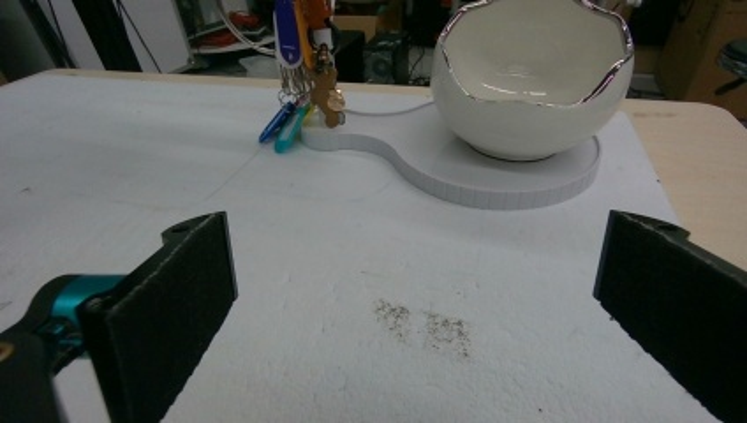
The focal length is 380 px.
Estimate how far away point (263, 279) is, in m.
0.227
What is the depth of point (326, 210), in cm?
27.5
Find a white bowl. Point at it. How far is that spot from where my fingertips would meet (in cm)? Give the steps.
Where the fingertips would meet: at (403, 240), depth ≈ 11.2 cm
White bowl: at (532, 57), depth ≈ 30.7 cm
Forward = object depth − fingertip depth = 30.7 − 11.2 = 19.5 cm
Right of the fingertips ≈ 12.1 cm
Down from the fingertips ≈ -13.3 cm
Distance = √(forward² + right² + down²) = √(19.5² + 12.1² + (-13.3)²) = 26.5 cm
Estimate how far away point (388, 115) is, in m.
0.360
